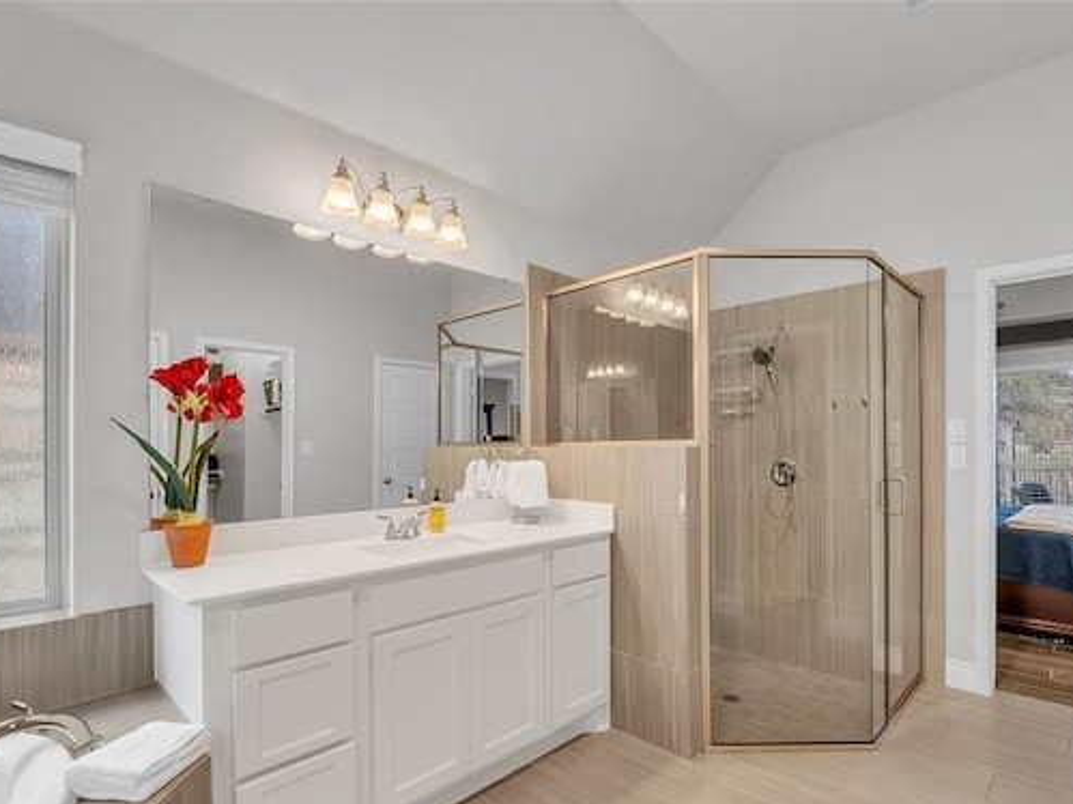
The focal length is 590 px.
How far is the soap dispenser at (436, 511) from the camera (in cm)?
250.6
